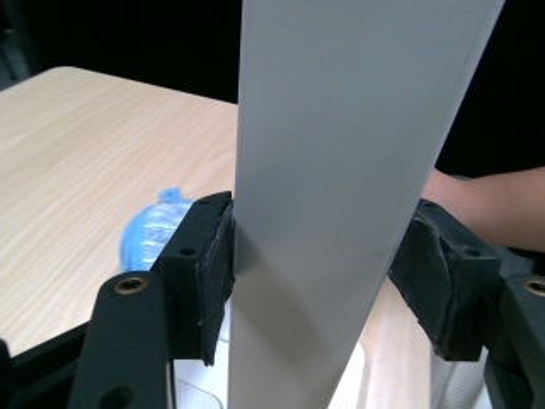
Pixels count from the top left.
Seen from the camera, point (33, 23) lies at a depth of 1393 millimetres.
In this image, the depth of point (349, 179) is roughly 78 millimetres.
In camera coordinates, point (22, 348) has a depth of 259 millimetres.
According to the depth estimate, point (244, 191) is 87 millimetres from the camera.
